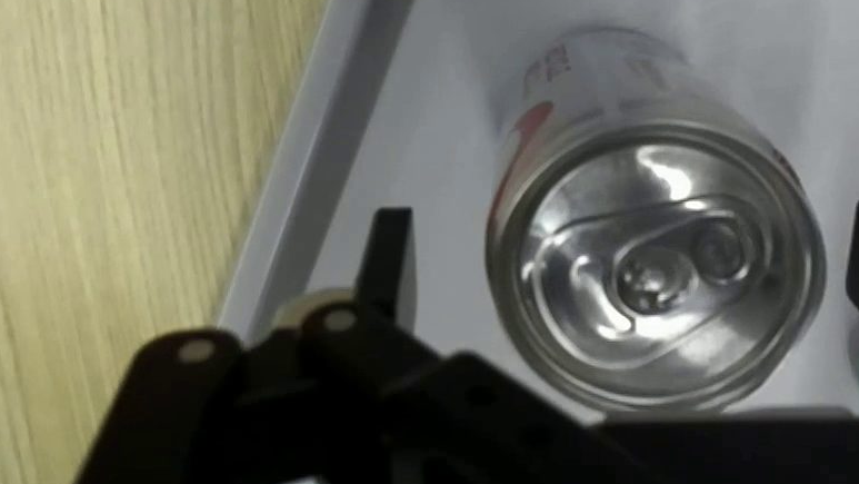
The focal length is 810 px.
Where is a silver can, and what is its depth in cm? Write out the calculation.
Position in the image: (653, 246)
Opposite edges: (520, 351), (746, 121)
Size in pixels = √((746 − 520)² + (351 − 121)²) = 322 px
Physical size ≈ 5.7 cm
Distance = focal length × physical size ÷ size in pixels = 810 × 5.7 ÷ 322 = 14.3 cm
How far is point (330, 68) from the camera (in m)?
0.221
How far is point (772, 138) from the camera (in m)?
0.231
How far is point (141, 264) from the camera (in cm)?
25.6
